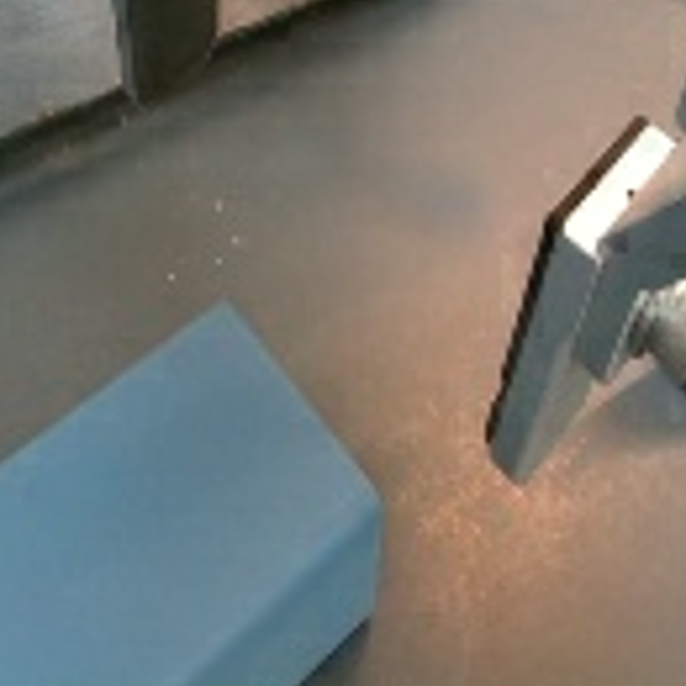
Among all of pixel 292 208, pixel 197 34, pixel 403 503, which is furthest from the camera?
pixel 292 208

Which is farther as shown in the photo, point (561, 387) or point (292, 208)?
point (292, 208)

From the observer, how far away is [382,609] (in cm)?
16.7

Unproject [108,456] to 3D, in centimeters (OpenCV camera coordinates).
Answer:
(-4.2, 1.5, 14.6)

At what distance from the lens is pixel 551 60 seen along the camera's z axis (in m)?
0.270

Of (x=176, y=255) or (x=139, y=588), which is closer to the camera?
(x=139, y=588)

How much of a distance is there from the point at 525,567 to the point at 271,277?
8.5cm

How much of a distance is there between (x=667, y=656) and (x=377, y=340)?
8.3cm

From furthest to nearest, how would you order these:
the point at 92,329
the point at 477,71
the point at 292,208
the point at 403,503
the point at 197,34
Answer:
1. the point at 477,71
2. the point at 292,208
3. the point at 92,329
4. the point at 403,503
5. the point at 197,34

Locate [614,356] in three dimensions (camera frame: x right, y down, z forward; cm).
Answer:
(3.4, 0.1, 10.8)

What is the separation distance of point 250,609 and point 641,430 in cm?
10.4

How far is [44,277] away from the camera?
21.3cm

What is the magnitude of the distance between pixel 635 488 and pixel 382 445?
0.181 feet

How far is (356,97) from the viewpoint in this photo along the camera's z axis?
0.258 m

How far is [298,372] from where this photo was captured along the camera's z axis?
0.653ft

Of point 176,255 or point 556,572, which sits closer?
point 556,572

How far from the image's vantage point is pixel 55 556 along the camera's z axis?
13.5cm

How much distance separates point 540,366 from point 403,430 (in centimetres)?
7.8

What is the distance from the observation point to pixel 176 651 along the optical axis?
0.417 ft

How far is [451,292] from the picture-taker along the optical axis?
215 mm

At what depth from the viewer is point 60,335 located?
203 mm

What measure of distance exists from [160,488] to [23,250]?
0.329ft

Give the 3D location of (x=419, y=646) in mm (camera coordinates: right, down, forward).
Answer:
(15, 45, 163)
